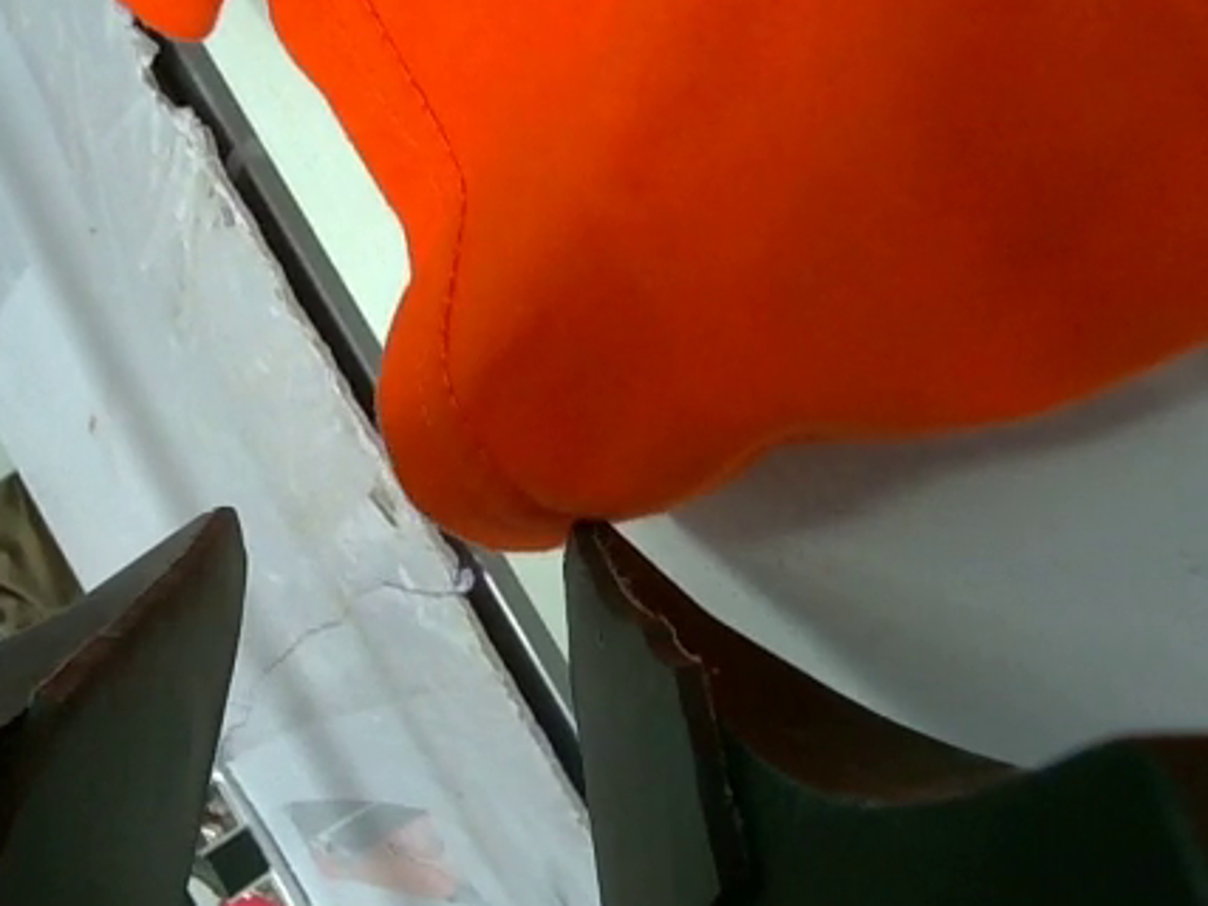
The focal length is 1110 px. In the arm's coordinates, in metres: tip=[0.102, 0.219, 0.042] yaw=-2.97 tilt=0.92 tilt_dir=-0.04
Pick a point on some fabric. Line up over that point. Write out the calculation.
Fabric: at (804, 80)
Where the gripper would land: (436, 521)
Gap right in the image ≈ 0.032 m
Gap up in the image ≈ 0.071 m
Image right, in the arm's axes = (cos(yaw), sin(yaw)) = (cos(-2.97), sin(-2.97)) = (-0.985, -0.171)
Image up, in the arm's axes = (-sin(yaw), cos(yaw)) = (0.171, -0.985)
Move = gap right · image right + gap up · image up = 0.032 · (-0.985, -0.171) + 0.071 · (0.171, -0.985) = (-0.019, -0.075) m
Goal = tip + move = (0.102, 0.219) + (-0.019, -0.075) = (0.083, 0.144) m
Length of the move = √((-0.019)² + (-0.075)²) = 0.077 m
Lined up before moving (within 0.02 m)? 0.077 ≥ 0.02, so no
